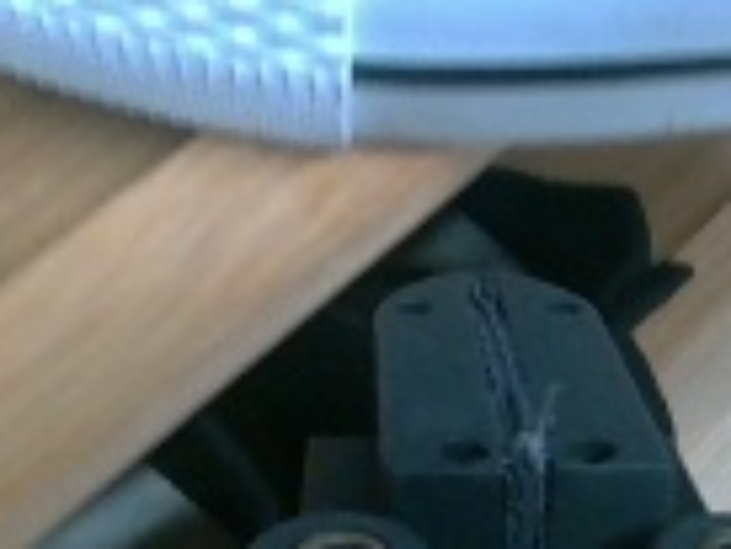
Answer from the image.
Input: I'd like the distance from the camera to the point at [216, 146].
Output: 12.5cm, roughly.
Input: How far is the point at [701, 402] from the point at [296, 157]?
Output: The distance is about 21.6cm.
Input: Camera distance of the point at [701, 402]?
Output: Depth: 31.0cm.
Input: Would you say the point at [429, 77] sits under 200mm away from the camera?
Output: Yep
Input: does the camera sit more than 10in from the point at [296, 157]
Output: Nope
